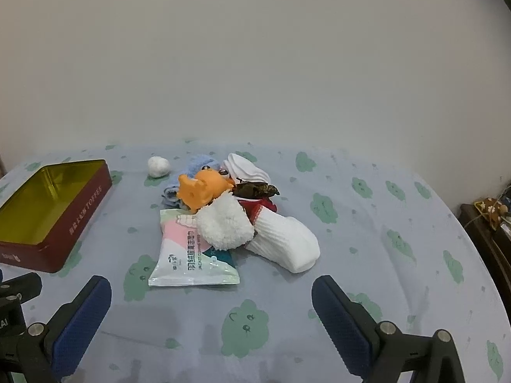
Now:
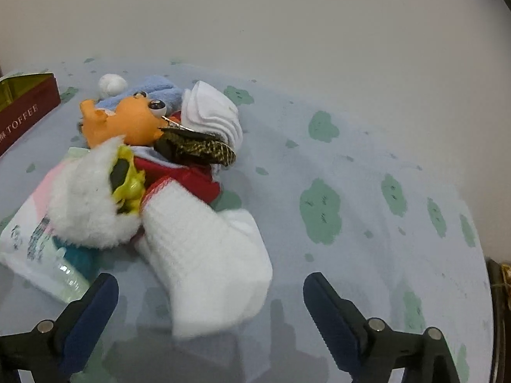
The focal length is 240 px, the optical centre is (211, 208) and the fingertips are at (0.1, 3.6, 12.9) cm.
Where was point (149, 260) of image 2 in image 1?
[258, 251]
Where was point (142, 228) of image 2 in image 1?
[256, 231]
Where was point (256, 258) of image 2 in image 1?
[309, 233]
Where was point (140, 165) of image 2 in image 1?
[240, 203]
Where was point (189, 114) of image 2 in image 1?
[238, 175]
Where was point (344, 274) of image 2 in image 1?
[349, 233]
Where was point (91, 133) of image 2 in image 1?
[194, 195]
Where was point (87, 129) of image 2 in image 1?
[186, 193]
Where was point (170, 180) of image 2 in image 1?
[261, 205]
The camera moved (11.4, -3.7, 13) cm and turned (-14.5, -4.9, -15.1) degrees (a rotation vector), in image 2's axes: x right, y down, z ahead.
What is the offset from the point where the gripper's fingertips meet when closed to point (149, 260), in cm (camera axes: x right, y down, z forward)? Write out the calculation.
Match in image 1: (258, 251)
Lens distortion: small
Without the rotation = (258, 251) rotated by (14.5, 4.9, 15.1) degrees = (273, 204)
Parallax in x = 273 − 149 = 124 px
Pixels from centre = 273 − 211 = 62 px
Depth = (focal length × move right − pixels from centre × move ahead) ÷ parallax = (240 × 11.4 − 62 × 13) ÷ 124 = (2736 − 806) ÷ 124 = 1930 ÷ 124 = 15.6 cm
Right of the camera ≈ -4.3 cm
Down from the camera ≈ 3.5 cm
Offset = (right, down, depth) − fingertips = (-4.3, 3.5, 15.6) − (0.1, 3.6, 12.9) = (-4.4, -0.1, 2.7) cm
If I closed now, would that point be between the fingertips? no
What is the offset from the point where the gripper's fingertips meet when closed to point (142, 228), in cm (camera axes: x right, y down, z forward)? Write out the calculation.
Match in image 1: (256, 231)
Lens distortion: small
Without the rotation = (256, 231) rotated by (14.5, 4.9, 15.1) degrees = (278, 184)
Parallax in x = 278 − 142 = 136 px
Pixels from centre = 278 − 211 = 67 px
Depth = (focal length × move right − pixels from centre × move ahead) ÷ parallax = (240 × 11.4 − 67 × 13) ÷ 136 = (2736 − 871) ÷ 136 = 1865 ÷ 136 = 13.7 cm
Right of the camera = (x − centre x) × depth ÷ focal length = (142 − 211) × 13.7 ÷ 240 = -3.9 cm
Down from the camera = (y − centre y) × depth ÷ focal length = (228 − 208) × 13.7 ÷ 240 = 1.1 cm
Offset = (right, down, depth) − fingertips = (-3.9, 1.1, 13.7) − (0.1, 3.6, 12.9) = (-4.0, -2.5, 0.8) cm
If I closed now, would that point be between the fingertips? no
